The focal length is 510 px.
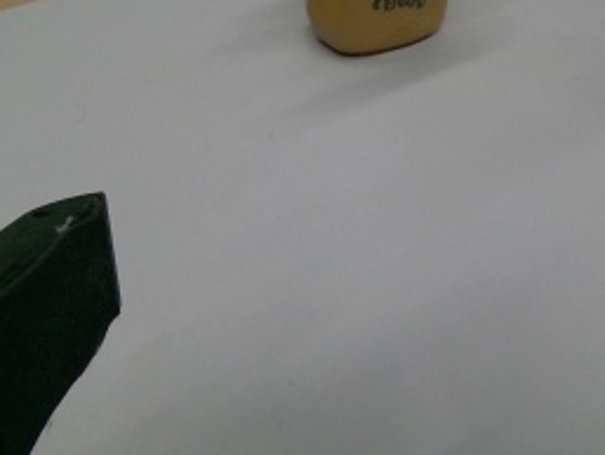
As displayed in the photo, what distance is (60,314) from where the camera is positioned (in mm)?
76

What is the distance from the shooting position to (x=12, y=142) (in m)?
0.27

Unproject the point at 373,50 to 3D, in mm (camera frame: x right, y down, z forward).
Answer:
(41, -102, 289)

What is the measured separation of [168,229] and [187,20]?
0.18 metres

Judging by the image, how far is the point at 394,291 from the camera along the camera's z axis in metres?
0.19

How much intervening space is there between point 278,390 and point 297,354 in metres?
0.01

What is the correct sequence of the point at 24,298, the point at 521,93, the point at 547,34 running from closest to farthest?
the point at 24,298, the point at 521,93, the point at 547,34

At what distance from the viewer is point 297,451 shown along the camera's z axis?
15.8 centimetres

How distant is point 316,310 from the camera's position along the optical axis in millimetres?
189

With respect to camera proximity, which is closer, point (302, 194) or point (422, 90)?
point (302, 194)

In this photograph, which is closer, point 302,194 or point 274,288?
point 274,288

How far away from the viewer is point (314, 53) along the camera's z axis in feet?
0.98

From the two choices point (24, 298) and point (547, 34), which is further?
point (547, 34)

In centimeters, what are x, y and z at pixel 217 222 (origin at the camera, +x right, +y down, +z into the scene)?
(-3.6, -0.2, 22.0)

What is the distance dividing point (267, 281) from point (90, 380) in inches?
2.72

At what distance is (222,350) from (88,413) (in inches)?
1.82

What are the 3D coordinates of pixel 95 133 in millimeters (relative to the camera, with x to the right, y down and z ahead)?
(-106, -48, 266)

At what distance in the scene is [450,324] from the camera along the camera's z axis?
0.594 feet

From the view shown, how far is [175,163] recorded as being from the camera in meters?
0.25

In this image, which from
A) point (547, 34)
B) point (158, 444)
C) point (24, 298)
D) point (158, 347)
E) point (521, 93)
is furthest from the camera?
point (547, 34)

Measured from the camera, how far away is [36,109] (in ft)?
0.93

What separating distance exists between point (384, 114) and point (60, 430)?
193 mm

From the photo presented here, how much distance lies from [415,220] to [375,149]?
4.7 centimetres
